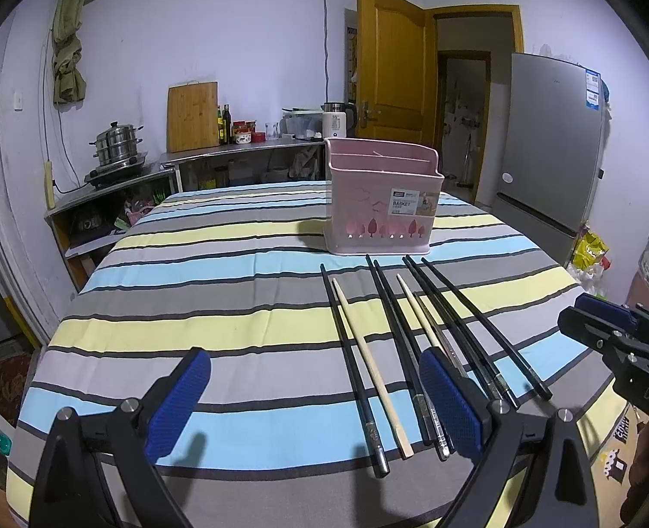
> So how far away from us is point (327, 116) in this picture, in meters? A rough figure will do. Format: JSON
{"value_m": 1.4}
> Which is further off, point (375, 91) or point (343, 312)? Format: JSON
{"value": "point (375, 91)"}
> Which is closer: point (424, 477), point (295, 115)? Format: JSON
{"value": "point (424, 477)"}
> What's the distance to point (230, 493) from the camera position, in meters? A rough figure will do. Format: JSON
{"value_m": 0.1}
> depth of point (411, 58)
Measure in meters. A rough figure will do. Format: JSON
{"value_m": 1.5}
> Can you estimate how far point (411, 58) is from point (230, 493), in meters? A rough figure will do. Format: JSON
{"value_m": 2.3}
